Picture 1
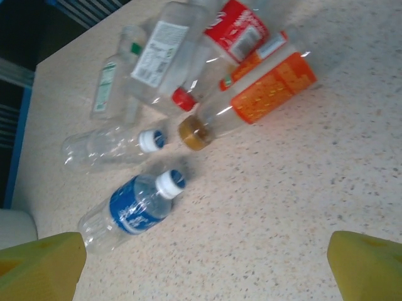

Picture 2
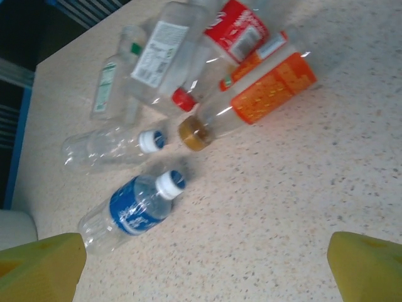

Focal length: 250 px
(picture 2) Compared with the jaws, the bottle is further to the left in the image.
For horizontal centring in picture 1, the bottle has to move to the right.
